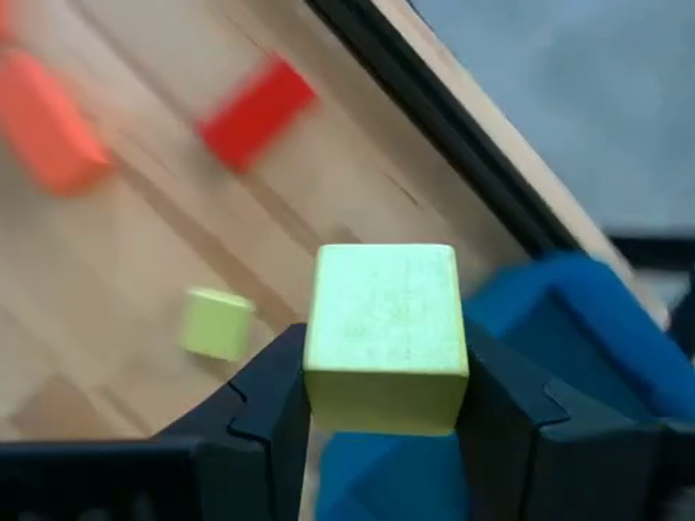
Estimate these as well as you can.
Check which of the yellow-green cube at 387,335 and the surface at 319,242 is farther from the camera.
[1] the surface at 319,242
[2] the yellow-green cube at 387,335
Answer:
[1] the surface at 319,242
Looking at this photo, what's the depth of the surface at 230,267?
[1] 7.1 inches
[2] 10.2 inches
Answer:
[2] 10.2 inches
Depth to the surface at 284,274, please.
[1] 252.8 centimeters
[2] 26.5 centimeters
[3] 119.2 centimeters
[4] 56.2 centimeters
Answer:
[2] 26.5 centimeters
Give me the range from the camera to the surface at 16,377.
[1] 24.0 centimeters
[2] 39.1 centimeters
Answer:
[1] 24.0 centimeters
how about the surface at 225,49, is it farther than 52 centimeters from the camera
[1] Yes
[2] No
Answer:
[2] No
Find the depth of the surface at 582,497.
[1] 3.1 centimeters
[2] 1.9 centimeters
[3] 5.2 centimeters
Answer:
[3] 5.2 centimeters
